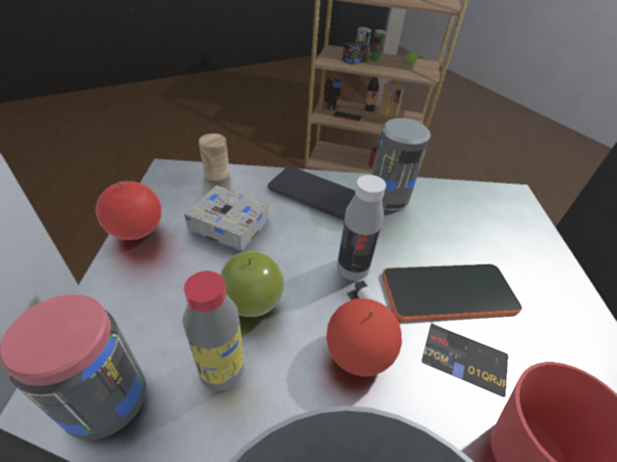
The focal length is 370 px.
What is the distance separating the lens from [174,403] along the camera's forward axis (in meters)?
0.349

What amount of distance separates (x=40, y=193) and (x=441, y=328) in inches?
84.56

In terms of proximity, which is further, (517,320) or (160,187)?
(160,187)

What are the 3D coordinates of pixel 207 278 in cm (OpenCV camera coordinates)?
(-7.8, 3.7, 28.8)

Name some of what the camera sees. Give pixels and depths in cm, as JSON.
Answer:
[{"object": "jar", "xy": [74, 366], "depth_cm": 25.2}, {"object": "phone", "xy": [449, 292], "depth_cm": 45.4}, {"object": "bottle", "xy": [362, 228], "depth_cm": 40.7}, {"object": "box", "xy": [228, 218], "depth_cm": 49.4}]

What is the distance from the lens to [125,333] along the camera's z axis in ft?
1.303

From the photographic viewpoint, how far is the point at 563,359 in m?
0.407

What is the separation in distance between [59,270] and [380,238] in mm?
725

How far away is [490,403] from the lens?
1.204ft

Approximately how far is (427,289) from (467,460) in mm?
244

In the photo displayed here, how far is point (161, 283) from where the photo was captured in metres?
0.447

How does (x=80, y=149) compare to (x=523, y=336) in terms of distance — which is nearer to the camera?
(x=523, y=336)

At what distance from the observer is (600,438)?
0.304 meters

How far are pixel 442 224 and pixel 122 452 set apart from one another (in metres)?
0.471

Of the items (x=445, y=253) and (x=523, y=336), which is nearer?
(x=523, y=336)

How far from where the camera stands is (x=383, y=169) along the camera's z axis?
529 mm

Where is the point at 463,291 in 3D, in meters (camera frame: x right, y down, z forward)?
(0.189, 0.074, 0.456)

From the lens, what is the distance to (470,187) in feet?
2.063
